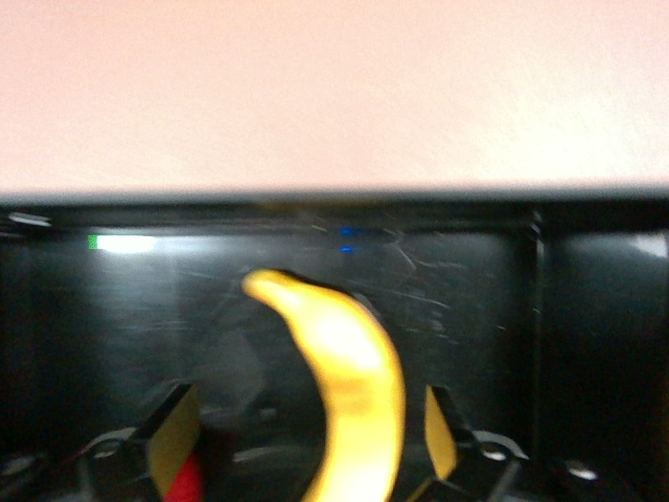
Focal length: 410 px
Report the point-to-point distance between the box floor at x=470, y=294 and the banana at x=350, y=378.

80 millimetres

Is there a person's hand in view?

No, none in view.

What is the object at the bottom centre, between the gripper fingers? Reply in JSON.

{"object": "banana"}

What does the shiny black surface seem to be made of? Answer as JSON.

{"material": "plastic"}

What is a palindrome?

A palindrome is a word or phrase that reads the same forwards and backwards.

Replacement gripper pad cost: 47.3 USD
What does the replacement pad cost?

47.3 USD

